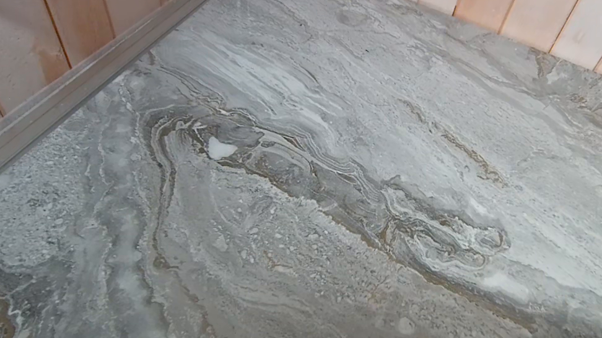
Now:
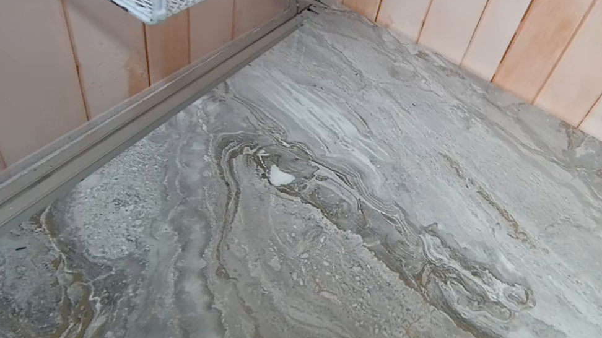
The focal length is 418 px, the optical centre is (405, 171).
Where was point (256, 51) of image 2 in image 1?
[186, 14]
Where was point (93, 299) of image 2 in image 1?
[13, 313]
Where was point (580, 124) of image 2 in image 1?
[551, 49]
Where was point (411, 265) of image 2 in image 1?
[373, 224]
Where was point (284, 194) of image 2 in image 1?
[226, 167]
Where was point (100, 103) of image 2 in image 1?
[11, 94]
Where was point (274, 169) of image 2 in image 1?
[212, 141]
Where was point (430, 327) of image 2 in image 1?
[397, 286]
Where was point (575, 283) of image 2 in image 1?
[551, 217]
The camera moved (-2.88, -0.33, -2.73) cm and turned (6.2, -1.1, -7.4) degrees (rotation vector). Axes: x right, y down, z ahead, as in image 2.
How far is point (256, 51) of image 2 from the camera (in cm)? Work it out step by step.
In image 1: (186, 14)
Lens distortion: small, but non-square pixels can throw off triangulation
Estimated depth ≈ 47.3 cm
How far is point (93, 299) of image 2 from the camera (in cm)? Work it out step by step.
In image 1: (13, 313)
Lens distortion: small, but non-square pixels can throw off triangulation
Estimated depth ≈ 24.1 cm
